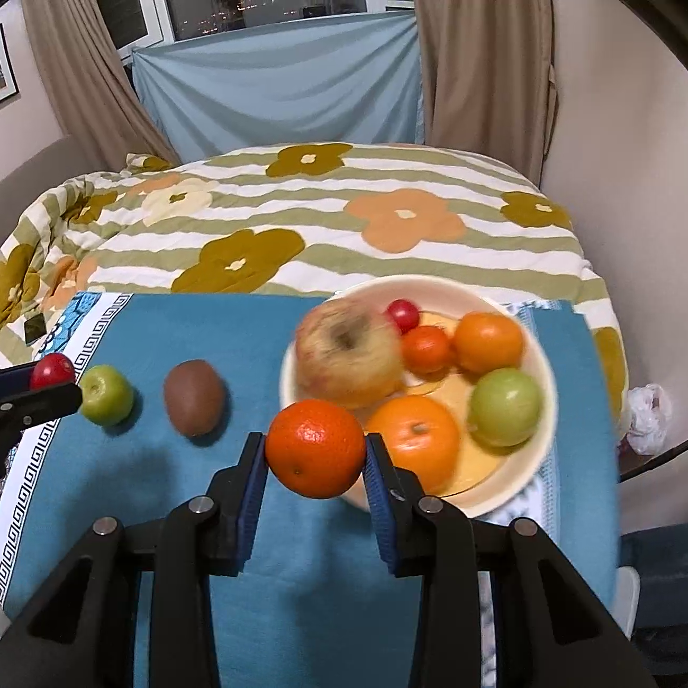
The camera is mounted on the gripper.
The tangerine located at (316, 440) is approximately 35 mm in width.
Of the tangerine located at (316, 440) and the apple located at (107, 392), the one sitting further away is the apple.
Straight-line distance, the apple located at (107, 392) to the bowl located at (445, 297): 300 mm.
